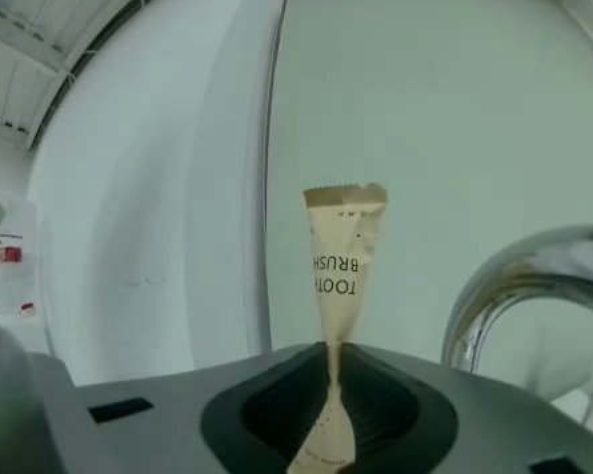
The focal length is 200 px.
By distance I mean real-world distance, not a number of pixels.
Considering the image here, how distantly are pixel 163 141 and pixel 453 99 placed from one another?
53.6cm

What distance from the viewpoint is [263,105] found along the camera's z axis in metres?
0.42

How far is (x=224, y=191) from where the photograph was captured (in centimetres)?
31.2

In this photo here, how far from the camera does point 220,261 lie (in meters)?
0.29

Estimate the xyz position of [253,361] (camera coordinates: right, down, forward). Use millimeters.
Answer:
(-21, 56, 85)

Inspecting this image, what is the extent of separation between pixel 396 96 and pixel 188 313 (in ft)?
1.67

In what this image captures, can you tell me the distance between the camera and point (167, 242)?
24.3cm

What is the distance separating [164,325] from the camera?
0.23 metres

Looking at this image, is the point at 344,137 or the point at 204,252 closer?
the point at 204,252

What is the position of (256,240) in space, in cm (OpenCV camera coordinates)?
(-7.3, 0.6, 37.4)

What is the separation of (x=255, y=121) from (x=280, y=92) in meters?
0.10

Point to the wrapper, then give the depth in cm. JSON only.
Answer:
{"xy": [343, 254], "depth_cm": 10.8}

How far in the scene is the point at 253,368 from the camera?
7.7 centimetres

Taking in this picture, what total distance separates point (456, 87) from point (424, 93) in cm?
8.5

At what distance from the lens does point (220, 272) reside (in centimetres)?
29.0

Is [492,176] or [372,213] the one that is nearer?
[372,213]

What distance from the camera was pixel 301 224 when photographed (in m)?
0.35

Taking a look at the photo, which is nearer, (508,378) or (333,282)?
(333,282)
